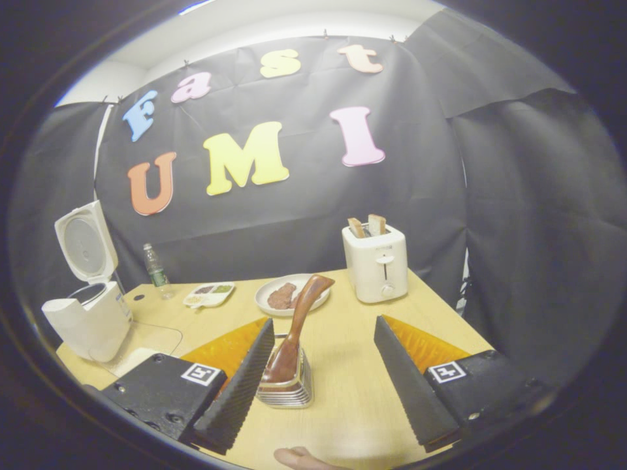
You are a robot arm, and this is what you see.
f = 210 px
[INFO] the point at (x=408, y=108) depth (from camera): 667mm
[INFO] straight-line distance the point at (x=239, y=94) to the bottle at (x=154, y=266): 886mm
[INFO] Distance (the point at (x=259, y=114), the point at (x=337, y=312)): 881mm
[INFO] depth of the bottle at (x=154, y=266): 563mm
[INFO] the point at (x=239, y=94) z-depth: 706mm
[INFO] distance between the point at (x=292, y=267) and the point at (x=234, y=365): 756mm
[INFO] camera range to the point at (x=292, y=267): 828mm
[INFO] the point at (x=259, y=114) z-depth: 730mm
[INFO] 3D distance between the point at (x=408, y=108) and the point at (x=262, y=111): 621mm
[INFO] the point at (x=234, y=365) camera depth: 77mm
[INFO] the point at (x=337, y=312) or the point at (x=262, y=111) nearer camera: the point at (x=337, y=312)
